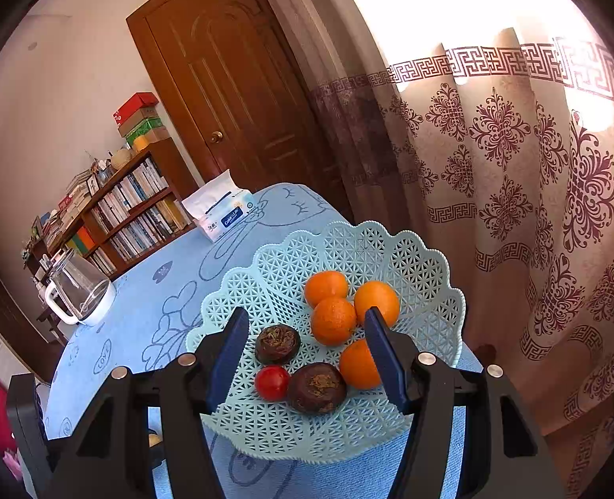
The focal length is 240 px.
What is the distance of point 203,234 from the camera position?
1.624 feet

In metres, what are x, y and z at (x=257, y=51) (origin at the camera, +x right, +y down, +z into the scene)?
(-0.264, -1.068, 0.972)

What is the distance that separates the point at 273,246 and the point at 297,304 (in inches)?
2.61

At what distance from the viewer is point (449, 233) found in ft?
2.092

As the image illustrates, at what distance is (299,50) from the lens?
0.752 meters

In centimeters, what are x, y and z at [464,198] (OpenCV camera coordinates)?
(43.5, -14.1, 56.1)

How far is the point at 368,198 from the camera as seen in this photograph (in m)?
1.023

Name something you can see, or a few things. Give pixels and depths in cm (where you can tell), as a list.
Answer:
- basket [347,245]: 24.8 cm
- bookshelf [121,213]: 123.2 cm
- small red tomato [272,383]: 16.0 cm
- patterned curtain [525,189]

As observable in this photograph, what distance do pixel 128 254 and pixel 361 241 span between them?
1.752 meters

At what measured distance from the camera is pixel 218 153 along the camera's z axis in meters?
1.279

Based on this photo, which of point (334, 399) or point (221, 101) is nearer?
point (334, 399)

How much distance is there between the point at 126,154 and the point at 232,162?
2.156ft

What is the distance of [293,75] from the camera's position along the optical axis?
107.1 centimetres

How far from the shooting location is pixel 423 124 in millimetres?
485

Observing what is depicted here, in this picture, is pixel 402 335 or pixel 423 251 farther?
pixel 423 251

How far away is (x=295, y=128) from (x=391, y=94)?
0.667 m

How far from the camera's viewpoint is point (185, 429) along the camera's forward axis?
44 millimetres

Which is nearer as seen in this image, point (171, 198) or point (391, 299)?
point (391, 299)
